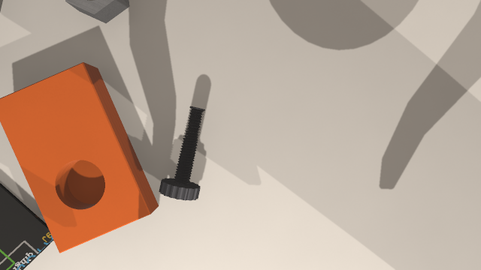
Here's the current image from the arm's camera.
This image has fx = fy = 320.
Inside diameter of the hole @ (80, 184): 2.3 cm
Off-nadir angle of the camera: 1 deg
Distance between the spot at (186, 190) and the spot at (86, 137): 5.3 cm
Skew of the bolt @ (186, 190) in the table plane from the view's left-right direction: 78 deg
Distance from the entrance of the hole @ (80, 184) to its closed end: 1.1 cm
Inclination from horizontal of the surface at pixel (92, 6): 0 deg
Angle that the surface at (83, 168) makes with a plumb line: 90 deg
